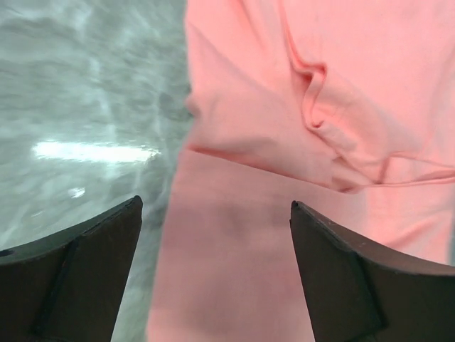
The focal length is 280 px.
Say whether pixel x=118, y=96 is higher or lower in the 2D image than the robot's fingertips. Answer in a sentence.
In the 2D image, pixel x=118, y=96 appears higher than the robot's fingertips.
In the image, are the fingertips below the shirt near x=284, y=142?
Yes.
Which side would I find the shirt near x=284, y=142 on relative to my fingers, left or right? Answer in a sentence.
To grasp the shirt near x=284, y=142, the jaws have to slide right.
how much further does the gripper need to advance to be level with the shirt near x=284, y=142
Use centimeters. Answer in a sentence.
Measured along the approach axis, the fingertips are short of the shirt near x=284, y=142 by 7.0cm.
